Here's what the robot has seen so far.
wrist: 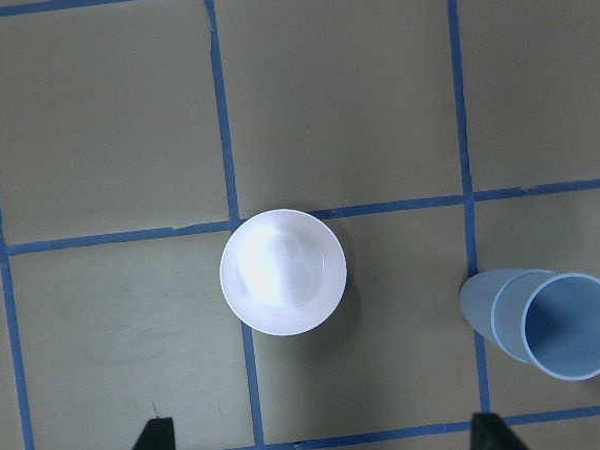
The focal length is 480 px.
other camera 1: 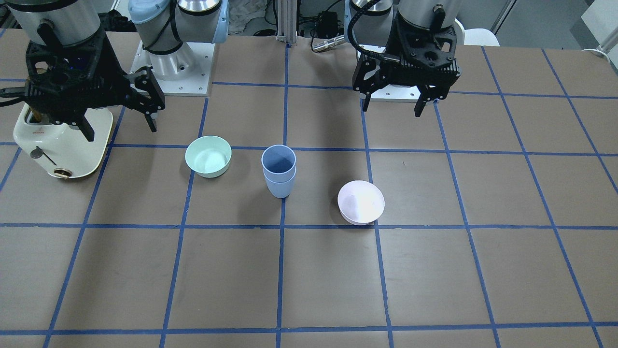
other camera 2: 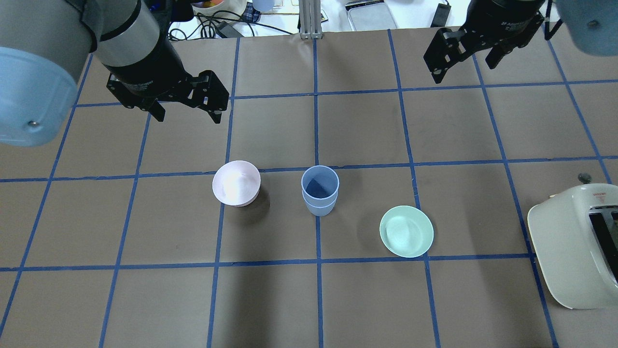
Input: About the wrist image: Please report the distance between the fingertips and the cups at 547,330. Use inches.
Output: 14.1in.
